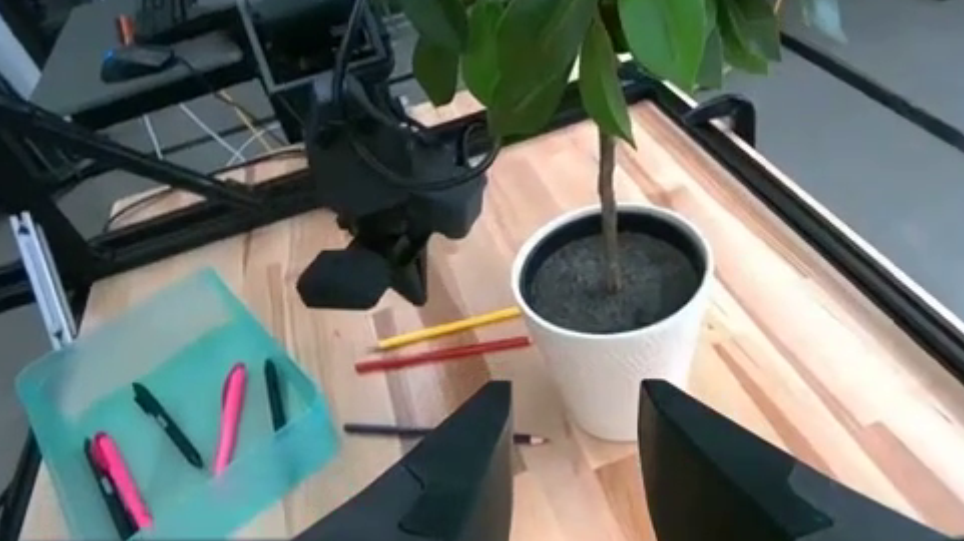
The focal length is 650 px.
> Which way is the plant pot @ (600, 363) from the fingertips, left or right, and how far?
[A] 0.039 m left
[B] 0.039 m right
B
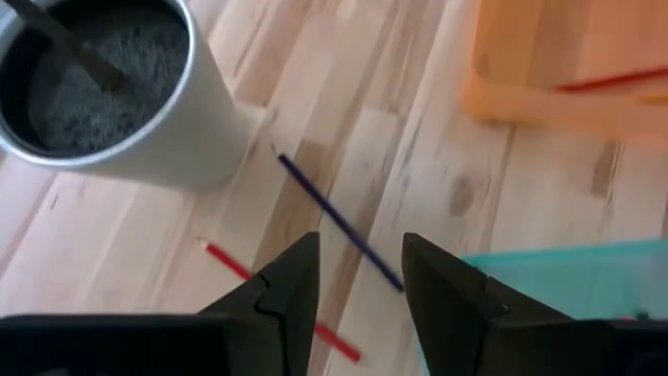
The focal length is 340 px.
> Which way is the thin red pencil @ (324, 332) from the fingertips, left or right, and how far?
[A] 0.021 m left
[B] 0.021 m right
A
